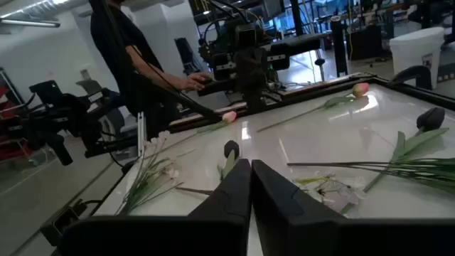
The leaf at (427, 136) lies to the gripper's right.
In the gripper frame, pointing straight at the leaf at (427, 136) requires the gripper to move down.
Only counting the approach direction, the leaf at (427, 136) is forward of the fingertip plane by 24.0 centimeters.
